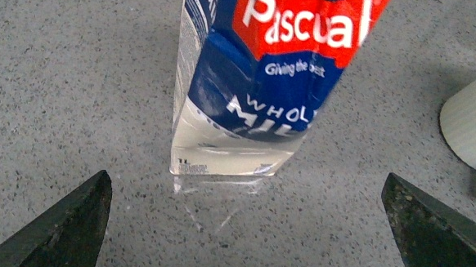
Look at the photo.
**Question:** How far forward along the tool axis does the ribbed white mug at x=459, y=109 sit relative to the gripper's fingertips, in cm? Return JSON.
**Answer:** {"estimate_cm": 14.5}

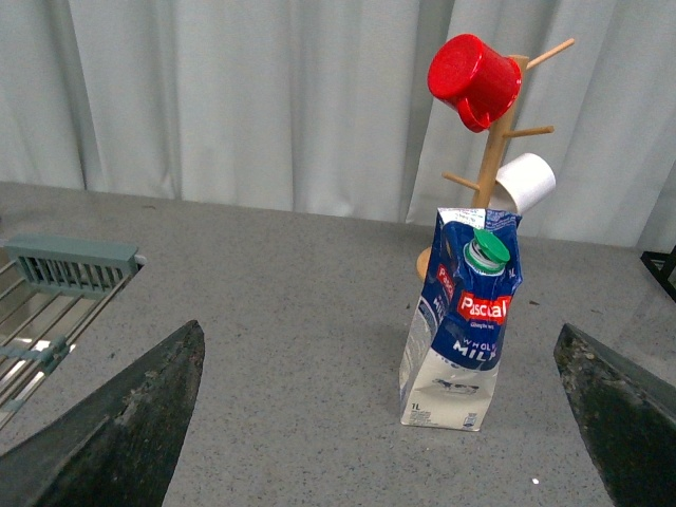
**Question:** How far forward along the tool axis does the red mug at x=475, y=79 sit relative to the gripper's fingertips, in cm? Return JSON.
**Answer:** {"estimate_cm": 35.4}

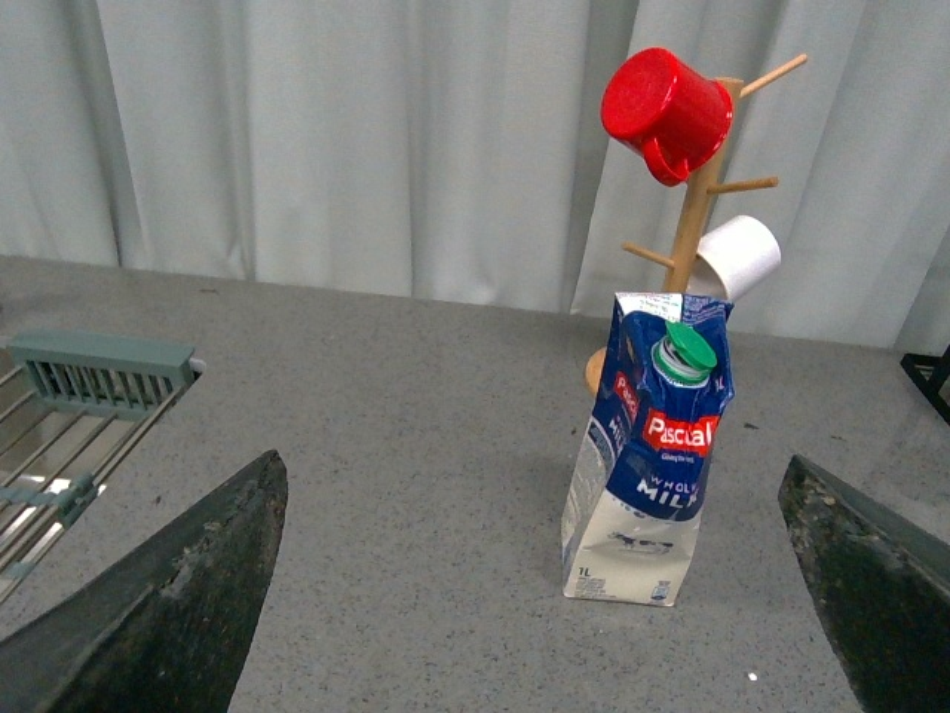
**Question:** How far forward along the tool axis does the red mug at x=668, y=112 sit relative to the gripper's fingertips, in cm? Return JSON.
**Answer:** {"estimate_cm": 35.4}

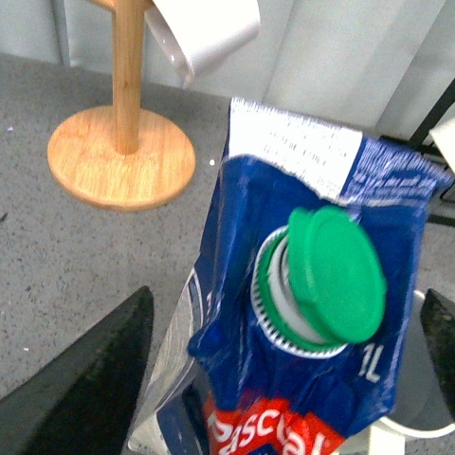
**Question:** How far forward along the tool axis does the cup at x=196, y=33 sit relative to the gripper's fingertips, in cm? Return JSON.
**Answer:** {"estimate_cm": 20.7}

